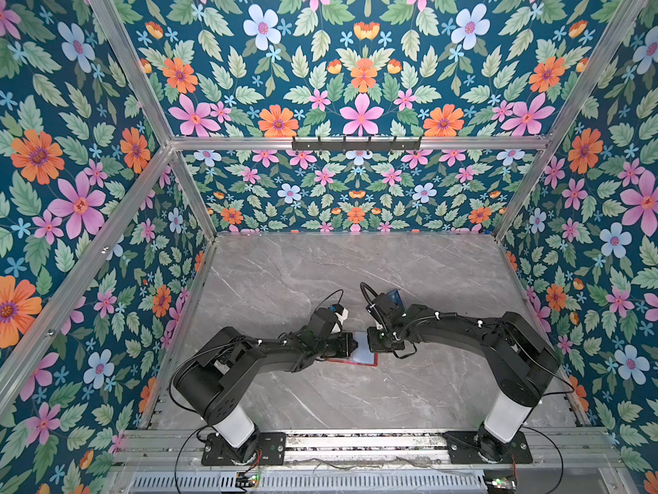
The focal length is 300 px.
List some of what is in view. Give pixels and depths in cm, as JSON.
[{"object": "metal hook rail", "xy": [344, 146], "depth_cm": 94.4}, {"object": "aluminium front rail", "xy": [134, 453], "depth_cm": 77.6}]
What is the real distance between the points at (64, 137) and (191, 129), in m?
0.359
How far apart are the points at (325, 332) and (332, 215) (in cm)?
59.3
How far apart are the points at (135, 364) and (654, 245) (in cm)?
131.2
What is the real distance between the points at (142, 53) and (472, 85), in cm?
88.0
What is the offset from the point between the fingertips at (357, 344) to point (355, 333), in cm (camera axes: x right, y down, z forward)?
-0.3, -2.7, 3.3
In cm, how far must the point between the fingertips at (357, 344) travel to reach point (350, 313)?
12.8
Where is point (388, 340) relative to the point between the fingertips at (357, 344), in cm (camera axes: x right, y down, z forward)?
7.4, -4.7, -13.0
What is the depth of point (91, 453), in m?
0.687
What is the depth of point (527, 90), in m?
0.843
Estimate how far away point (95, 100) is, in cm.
69.7
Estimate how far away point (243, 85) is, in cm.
83.1
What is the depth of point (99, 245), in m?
0.671
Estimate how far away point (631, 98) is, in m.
0.704
